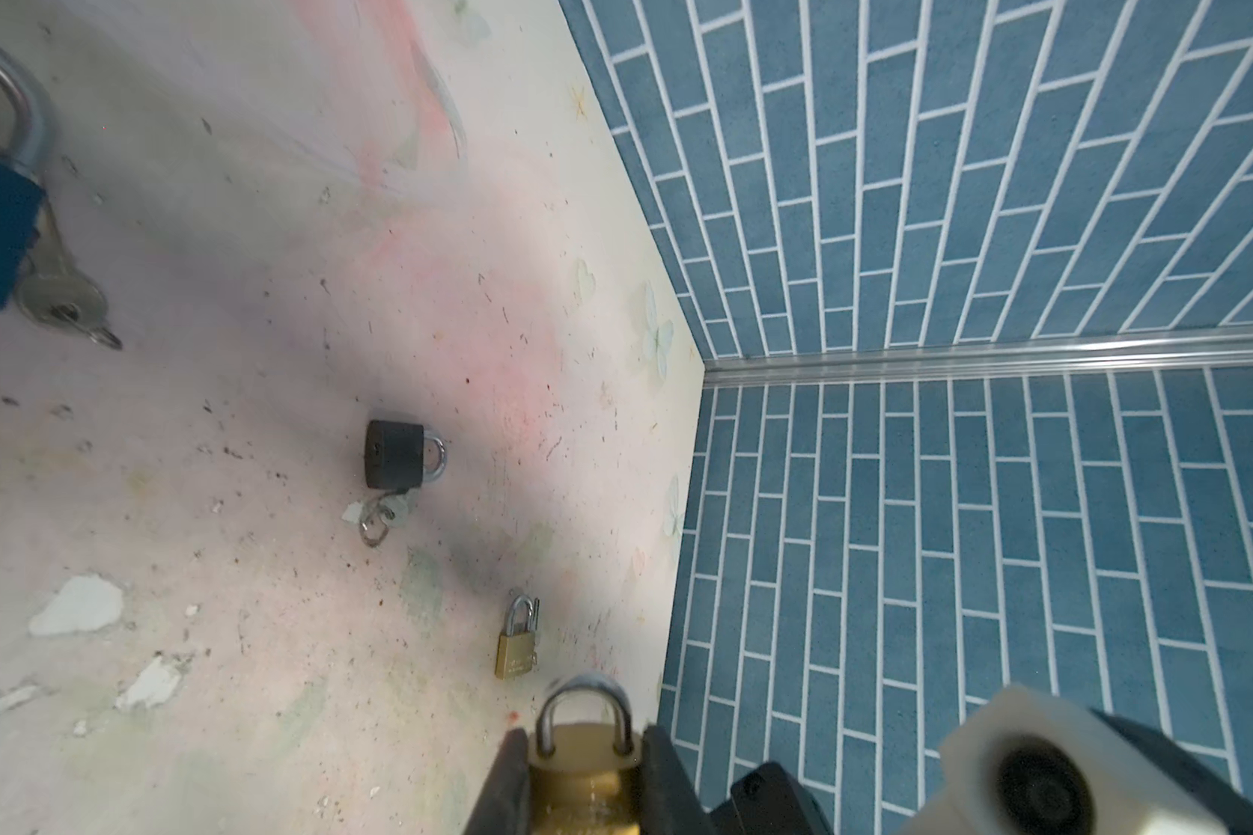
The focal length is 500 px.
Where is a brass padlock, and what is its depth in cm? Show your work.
Position in the image: (582, 755)
Edge pixels: (529, 765), (640, 765)
Apparent size = 640 - 529 = 111 px
Real size ~ 1.8 cm
Depth = focal length * real size / apparent size = 500 * 1.8 / 111 = 8.1 cm
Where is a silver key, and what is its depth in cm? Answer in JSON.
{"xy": [58, 296], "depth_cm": 15.3}
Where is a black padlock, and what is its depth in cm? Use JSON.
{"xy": [398, 470], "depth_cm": 25.4}
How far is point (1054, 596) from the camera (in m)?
0.58
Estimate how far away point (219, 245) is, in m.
0.19
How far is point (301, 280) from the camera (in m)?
0.22
